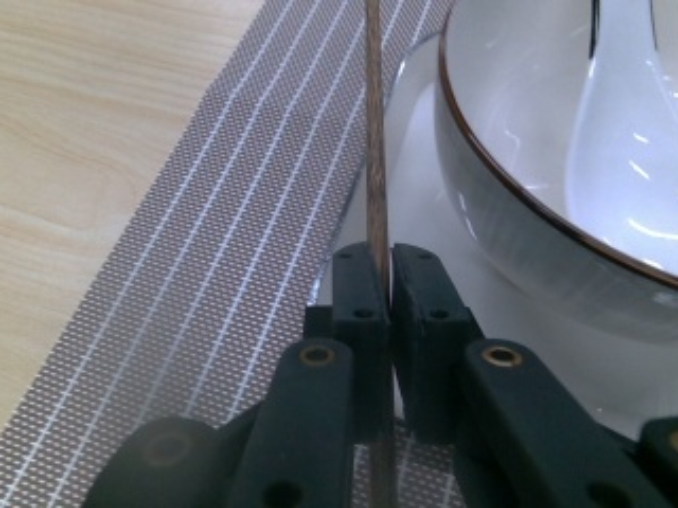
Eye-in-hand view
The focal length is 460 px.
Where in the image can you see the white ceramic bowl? (571, 255)
